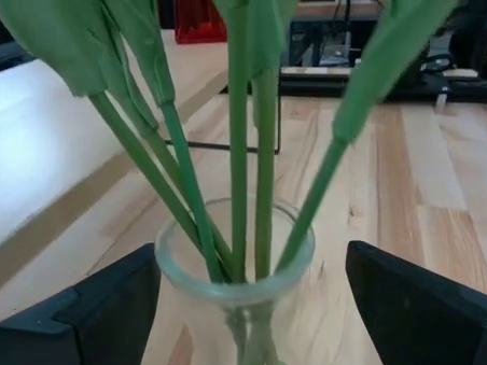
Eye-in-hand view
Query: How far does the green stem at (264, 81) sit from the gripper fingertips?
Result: 0.054 m.
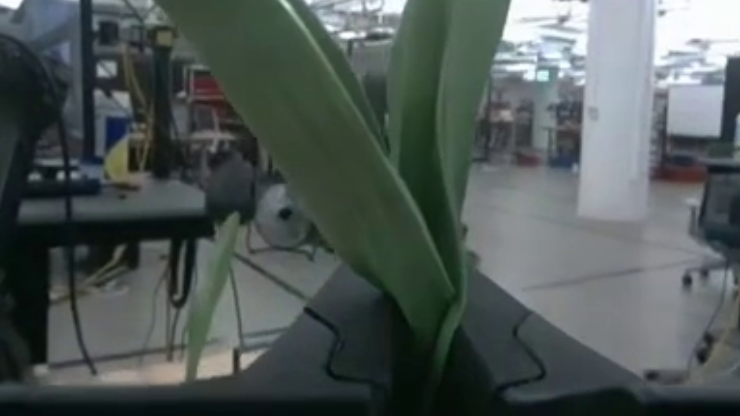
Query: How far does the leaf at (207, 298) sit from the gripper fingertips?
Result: 0.297 m.
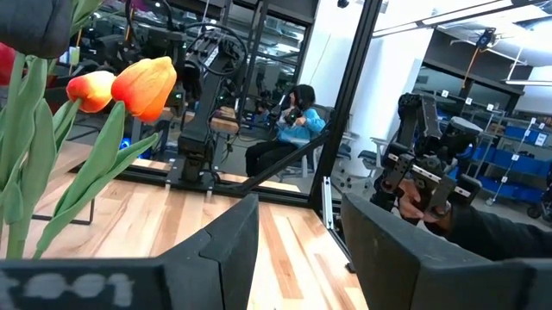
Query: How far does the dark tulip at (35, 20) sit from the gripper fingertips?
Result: 0.183 m.
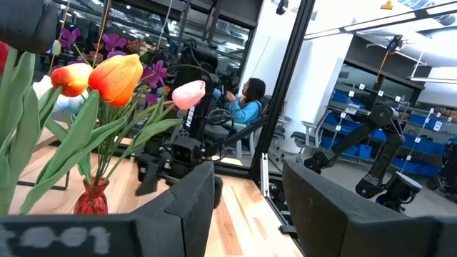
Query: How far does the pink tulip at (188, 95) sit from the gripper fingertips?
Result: 0.222 m.
